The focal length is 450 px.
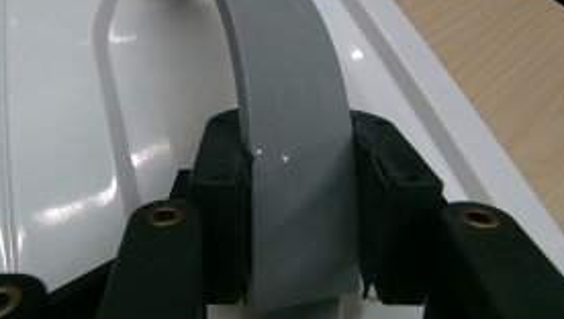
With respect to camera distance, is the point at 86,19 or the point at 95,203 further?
the point at 86,19

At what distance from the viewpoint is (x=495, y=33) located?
394 mm

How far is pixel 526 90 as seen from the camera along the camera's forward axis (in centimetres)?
36.1

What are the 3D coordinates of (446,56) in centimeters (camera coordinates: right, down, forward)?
(13.4, -8.4, 36.3)

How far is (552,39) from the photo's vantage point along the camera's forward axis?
40.8 cm

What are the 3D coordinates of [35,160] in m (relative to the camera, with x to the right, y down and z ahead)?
(-0.100, 0.001, 0.174)

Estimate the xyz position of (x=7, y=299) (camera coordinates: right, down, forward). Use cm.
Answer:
(-3.7, 1.9, 6.0)

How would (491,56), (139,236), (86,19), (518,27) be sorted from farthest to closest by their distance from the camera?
(518,27) → (491,56) → (86,19) → (139,236)

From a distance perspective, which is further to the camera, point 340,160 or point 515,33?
point 515,33

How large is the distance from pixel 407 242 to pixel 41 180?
0.484ft

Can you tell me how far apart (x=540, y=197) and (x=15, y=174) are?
12.13 inches

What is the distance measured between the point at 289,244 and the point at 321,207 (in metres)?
0.010

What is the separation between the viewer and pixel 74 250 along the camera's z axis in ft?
0.526

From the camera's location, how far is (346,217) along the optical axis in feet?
0.322

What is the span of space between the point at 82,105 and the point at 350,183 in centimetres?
14.3

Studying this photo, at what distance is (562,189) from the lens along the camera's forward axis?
12.30 inches

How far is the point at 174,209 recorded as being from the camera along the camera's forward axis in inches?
2.95

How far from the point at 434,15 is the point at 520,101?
10.4 centimetres

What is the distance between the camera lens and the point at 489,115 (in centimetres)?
33.6

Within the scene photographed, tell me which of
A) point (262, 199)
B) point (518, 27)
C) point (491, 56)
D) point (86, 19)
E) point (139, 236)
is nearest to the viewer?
point (139, 236)

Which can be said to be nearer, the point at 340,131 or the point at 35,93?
the point at 340,131

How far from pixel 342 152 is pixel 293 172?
0.042 ft

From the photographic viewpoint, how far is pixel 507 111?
34.3 cm
